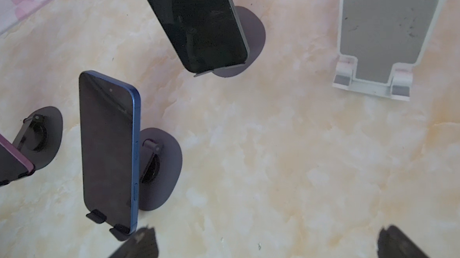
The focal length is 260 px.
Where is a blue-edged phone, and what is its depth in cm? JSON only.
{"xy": [108, 98], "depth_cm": 23.3}
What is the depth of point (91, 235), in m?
0.303
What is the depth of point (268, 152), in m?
0.269
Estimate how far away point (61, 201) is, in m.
0.328
